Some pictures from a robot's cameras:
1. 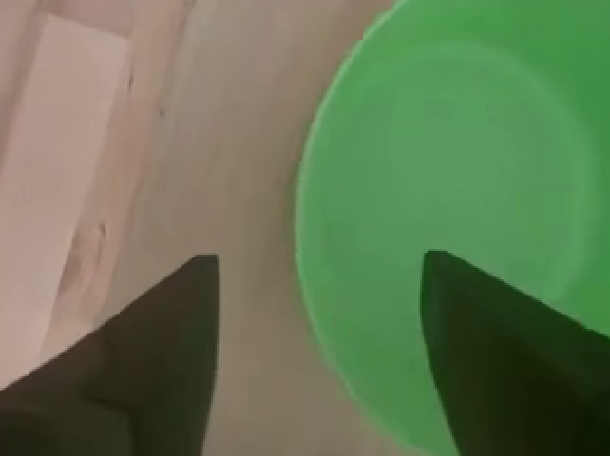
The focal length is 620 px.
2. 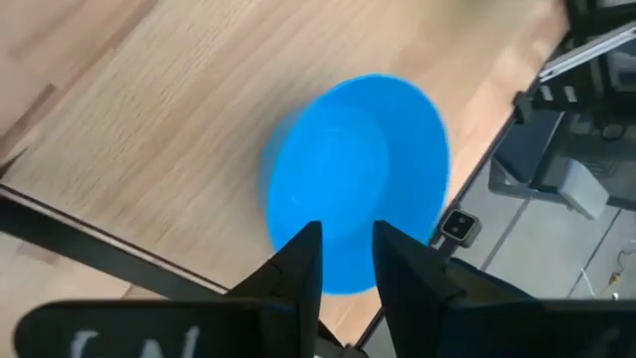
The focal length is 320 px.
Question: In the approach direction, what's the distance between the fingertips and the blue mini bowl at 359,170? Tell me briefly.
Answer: That'd be 0.104 m.

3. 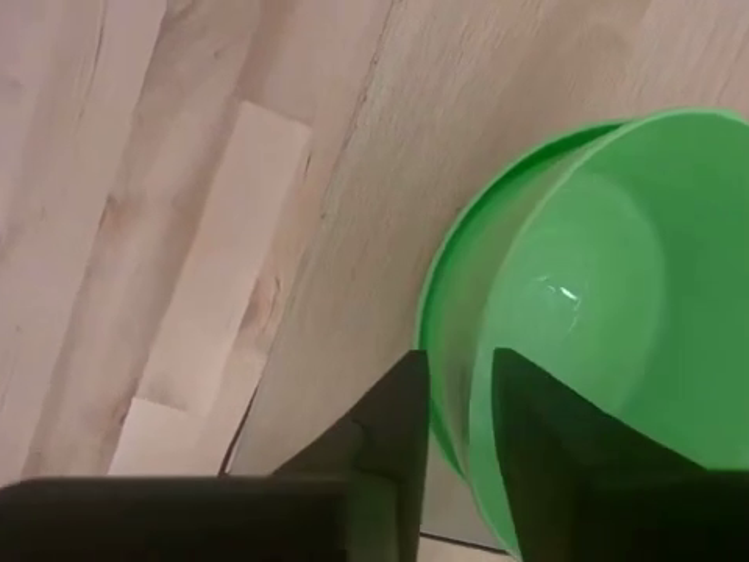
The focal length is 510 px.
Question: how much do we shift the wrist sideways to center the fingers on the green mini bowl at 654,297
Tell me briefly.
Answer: Estimate: 0.075 m to the right.

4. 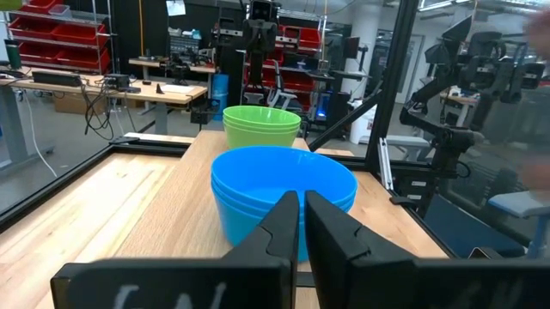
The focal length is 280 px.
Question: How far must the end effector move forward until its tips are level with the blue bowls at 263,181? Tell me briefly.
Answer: The blue bowls at 263,181 is 0.157 m ahead.

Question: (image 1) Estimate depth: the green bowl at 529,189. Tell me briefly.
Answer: Estimated at 0.185 m.

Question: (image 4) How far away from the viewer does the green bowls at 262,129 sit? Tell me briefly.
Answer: I'd say 0.372 m.

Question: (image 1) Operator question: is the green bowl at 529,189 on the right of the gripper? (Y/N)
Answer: Y.

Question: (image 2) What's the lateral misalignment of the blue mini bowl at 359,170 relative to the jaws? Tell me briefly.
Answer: About 0.015 m to the right.

